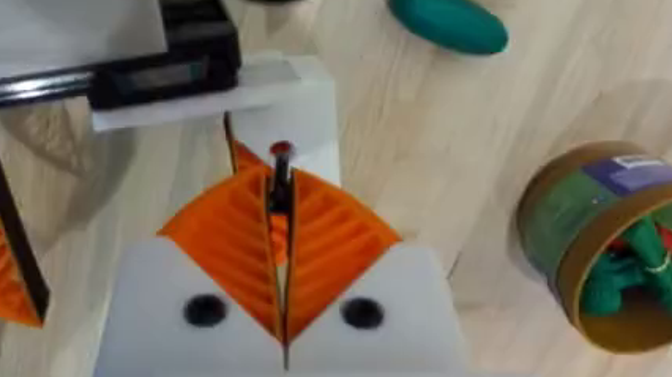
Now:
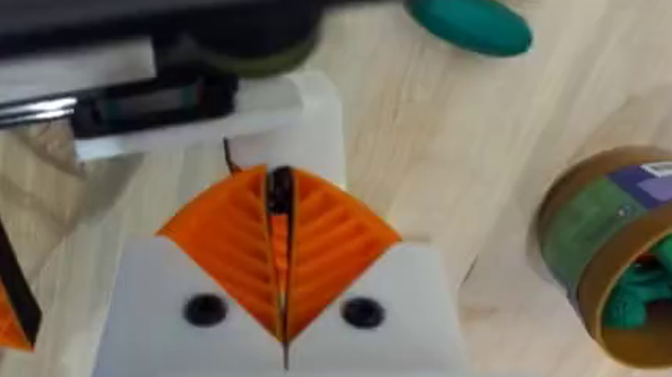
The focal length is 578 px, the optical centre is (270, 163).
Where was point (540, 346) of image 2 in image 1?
[524, 339]
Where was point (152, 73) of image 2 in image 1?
[163, 48]
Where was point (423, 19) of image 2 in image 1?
[406, 19]
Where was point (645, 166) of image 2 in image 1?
[616, 159]
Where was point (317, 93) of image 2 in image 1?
[313, 74]
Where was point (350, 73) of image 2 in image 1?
[337, 73]
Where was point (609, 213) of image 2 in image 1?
[583, 204]
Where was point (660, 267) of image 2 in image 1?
[633, 255]
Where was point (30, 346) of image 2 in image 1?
[40, 323]
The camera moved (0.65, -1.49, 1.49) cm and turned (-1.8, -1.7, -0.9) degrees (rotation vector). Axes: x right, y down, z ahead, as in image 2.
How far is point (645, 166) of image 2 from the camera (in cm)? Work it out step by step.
Match in image 1: (616, 159)
Lens distortion: small
With the camera's turn undone = (616, 159) rotated by (1.8, 1.7, 0.9) degrees = (640, 146)
Disparity in y = 146 - 166 = -20 px
Pixels from centre = 146 - 163 = -17 px
Depth = (focal length × move down - pixels from centre × move ahead) / disparity = (578 × (-1.49) - (-17) × 1.49) / (-20) = (-861.22 - (-25.33)) / (-20) = -835.89 / (-20) = 41.8 cm
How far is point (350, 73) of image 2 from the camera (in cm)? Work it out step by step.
Match in image 1: (337, 73)
Lens distortion: small
With the camera's turn undone = (337, 73) rotated by (1.8, 1.7, 0.9) degrees = (356, 55)
Disparity in y = 55 - 73 = -18 px
Pixels from centre = 55 - 163 = -108 px
Depth = (focal length × move down - pixels from centre × move ahead) / disparity = (578 × (-1.49) - (-108) × 1.49) / (-18) = (-861.22 - (-160.92)) / (-18) = -700.3 / (-18) = 38.9 cm
